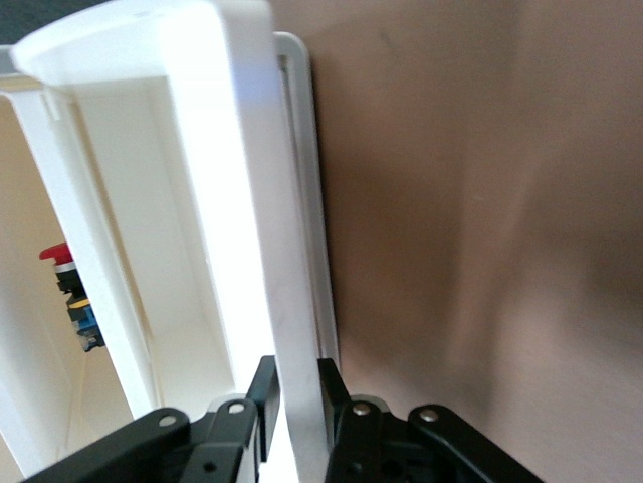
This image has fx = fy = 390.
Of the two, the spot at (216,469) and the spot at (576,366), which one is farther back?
the spot at (576,366)
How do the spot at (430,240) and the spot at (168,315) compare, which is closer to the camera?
the spot at (430,240)
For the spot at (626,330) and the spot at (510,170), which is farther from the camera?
the spot at (510,170)
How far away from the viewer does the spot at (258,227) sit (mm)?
117 millimetres
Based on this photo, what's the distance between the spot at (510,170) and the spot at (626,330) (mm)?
62 millimetres
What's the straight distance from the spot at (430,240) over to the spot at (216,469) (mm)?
136 millimetres
